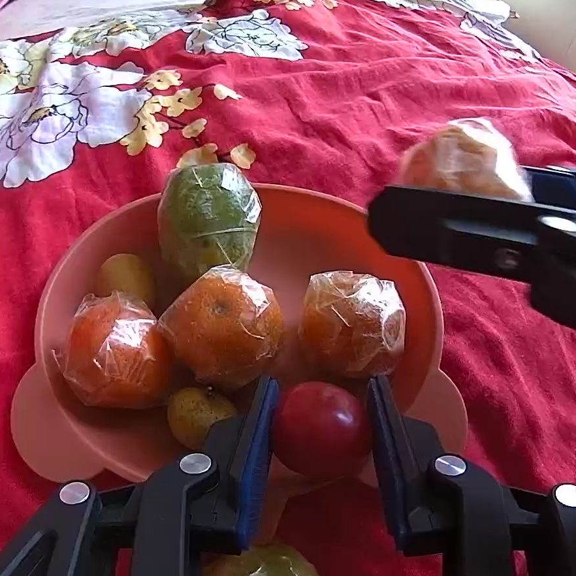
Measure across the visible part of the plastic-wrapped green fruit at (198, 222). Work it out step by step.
Real size: about 3.9 cm
Edge pixels: (157, 219), (259, 227)
Size in the image = sqrt((259 - 157)^2 + (227 - 219)^2) = 102 px
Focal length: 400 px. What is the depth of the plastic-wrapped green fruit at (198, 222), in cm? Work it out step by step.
Depth = focal length * real size / size in the image = 400 * 3.9 / 102 = 15.3 cm
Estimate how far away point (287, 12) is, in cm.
31.8
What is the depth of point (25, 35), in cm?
33.9
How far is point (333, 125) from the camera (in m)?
0.222
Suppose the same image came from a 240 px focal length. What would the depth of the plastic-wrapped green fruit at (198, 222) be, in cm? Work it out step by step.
Depth = focal length * real size / size in the image = 240 * 3.9 / 102 = 9.2 cm
